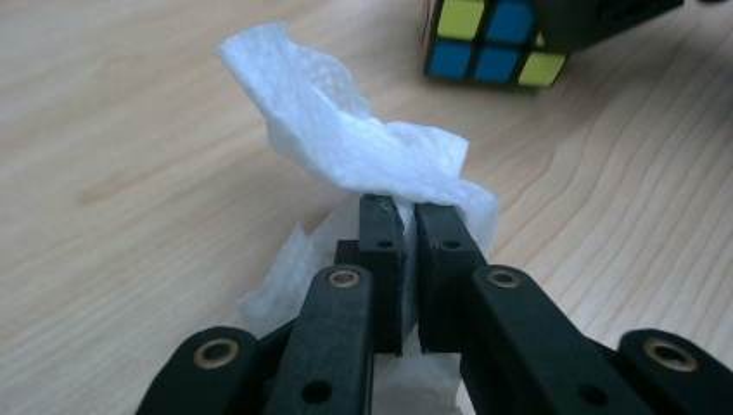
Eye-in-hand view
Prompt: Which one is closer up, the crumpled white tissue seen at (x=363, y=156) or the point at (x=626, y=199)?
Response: I'd say the crumpled white tissue seen at (x=363, y=156).

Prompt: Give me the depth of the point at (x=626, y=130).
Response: Somewhere near 16.4 cm.

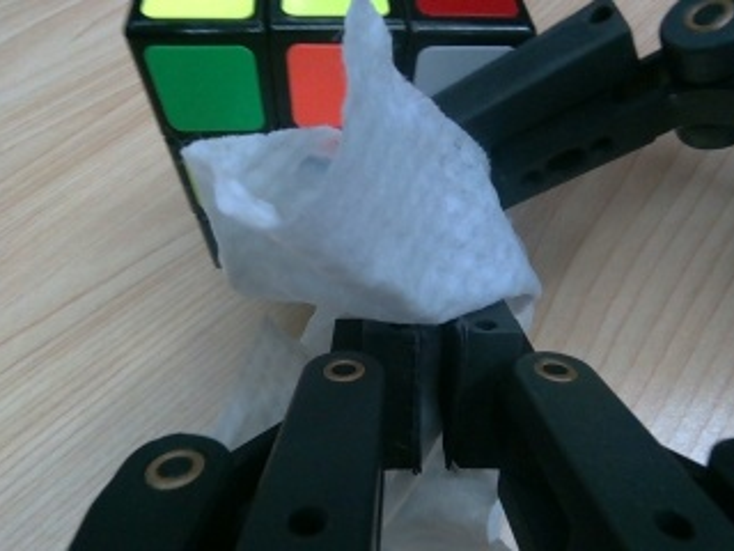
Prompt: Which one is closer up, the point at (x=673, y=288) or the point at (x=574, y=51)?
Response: I'd say the point at (x=574, y=51).

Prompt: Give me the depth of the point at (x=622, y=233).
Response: Somewhere near 16.0 cm.

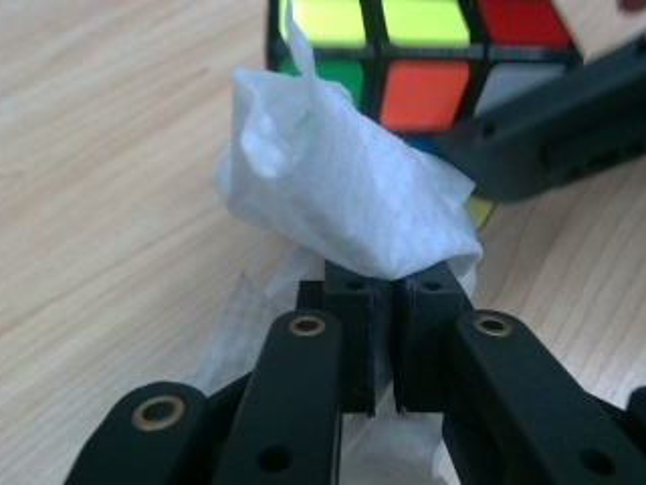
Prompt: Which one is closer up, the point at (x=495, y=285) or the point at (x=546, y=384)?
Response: I'd say the point at (x=546, y=384).

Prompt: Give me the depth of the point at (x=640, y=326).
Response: Somewhere near 14.1 cm.

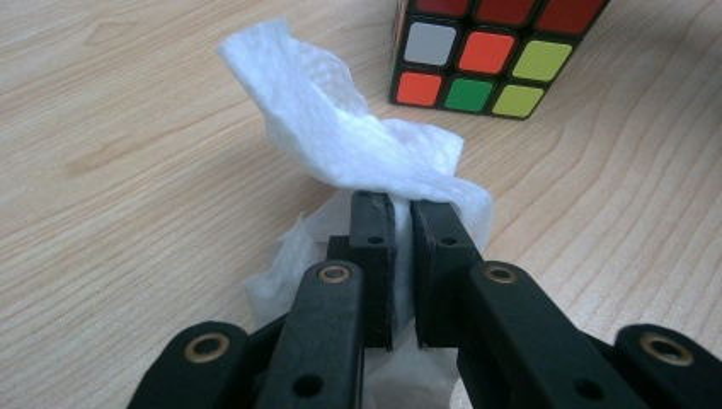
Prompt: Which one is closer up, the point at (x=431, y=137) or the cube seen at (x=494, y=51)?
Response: I'd say the point at (x=431, y=137).

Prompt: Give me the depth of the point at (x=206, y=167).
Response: Somewhere near 12.3 cm.

